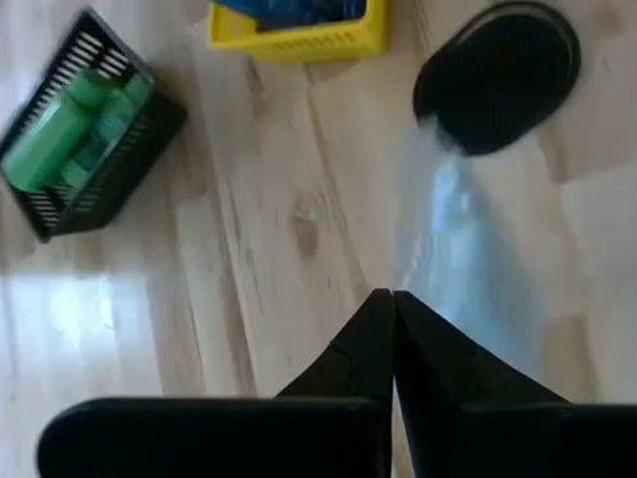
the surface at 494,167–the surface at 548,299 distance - 0.080 m
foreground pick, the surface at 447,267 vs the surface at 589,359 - the surface at 589,359
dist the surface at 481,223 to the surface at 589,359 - 0.091 m
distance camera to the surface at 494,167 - 0.242 m
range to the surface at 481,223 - 0.243 m
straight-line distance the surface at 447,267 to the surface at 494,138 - 0.079 m
